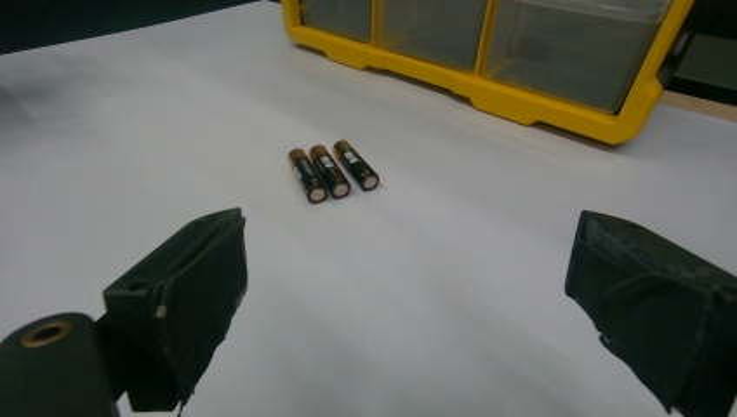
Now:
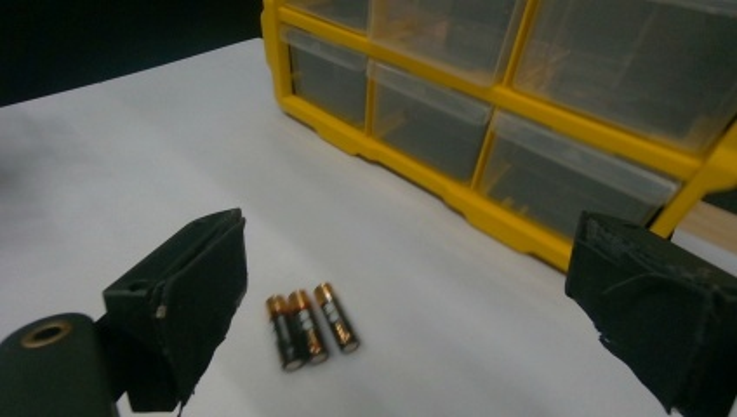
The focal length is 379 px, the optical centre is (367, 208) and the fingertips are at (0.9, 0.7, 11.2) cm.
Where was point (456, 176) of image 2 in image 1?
[461, 67]
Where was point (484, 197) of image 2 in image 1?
[488, 78]
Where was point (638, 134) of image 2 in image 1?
out of view
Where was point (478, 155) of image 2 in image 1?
[480, 35]
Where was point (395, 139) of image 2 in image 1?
[401, 45]
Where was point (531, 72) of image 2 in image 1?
out of view
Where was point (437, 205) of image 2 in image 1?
[443, 99]
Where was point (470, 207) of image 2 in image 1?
[475, 88]
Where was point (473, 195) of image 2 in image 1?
[478, 78]
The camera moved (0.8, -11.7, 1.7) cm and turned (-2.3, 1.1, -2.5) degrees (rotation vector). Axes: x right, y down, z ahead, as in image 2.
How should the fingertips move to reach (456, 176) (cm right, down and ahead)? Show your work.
In image 1: (461, 67)
Lens distortion: small
Corrected for the turn = (461, 67) rotated by (2.3, -1.1, 2.5) degrees = (461, 54)
Parallax in y = 54 − 176 = -122 px
Pixels from centre = 54 − 208 = -154 px
Depth = (focal length × move down − pixels from centre × move ahead) ÷ parallax = (379 × (-11.7) − (-154) × 1.7) ÷ (-122) = (-4434.3 − (-261.8)) ÷ (-122) = -4172.5 ÷ (-122) = 34.2 cm
Right of the camera = (x − centre x) × depth ÷ focal length = (456 − 367) × 34.2 ÷ 379 = 8.0 cm
Down from the camera = (y − centre y) × depth ÷ focal length = (176 − 208) × 34.2 ÷ 379 = -2.9 cm
Offset = (right, down, depth) − fingertips = (8.0, -2.9, 34.2) − (0.9, 0.7, 11.2) = (7.1, -3.6, 23.0) cm
Would closing now pinch that exact spot? no
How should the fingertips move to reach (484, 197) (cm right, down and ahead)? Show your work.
In image 1: (488, 78)
Lens distortion: small
Corrected for the turn = (488, 78) rotated by (2.3, -1.1, 2.5) degrees = (488, 67)
Parallax in y = 67 − 197 = -130 px
Pixels from centre = 67 − 208 = -141 px
Depth = (focal length × move down − pixels from centre × move ahead) ÷ parallax = (379 × (-11.7) − (-141) × 1.7) ÷ (-130) = (-4434.3 − (-239.7)) ÷ (-130) = -4194.6 ÷ (-130) = 32.3 cm
Right of the camera = (x − centre x) × depth ÷ focal length = (484 − 367) × 32.3 ÷ 379 = 10.0 cm
Down from the camera = (y − centre y) × depth ÷ focal length = (197 − 208) × 32.3 ÷ 379 = -0.9 cm
Offset = (right, down, depth) − fingertips = (10.0, -0.9, 32.3) − (0.9, 0.7, 11.2) = (9.1, -1.6, 21.1) cm
Would closing now pinch that exact spot? no
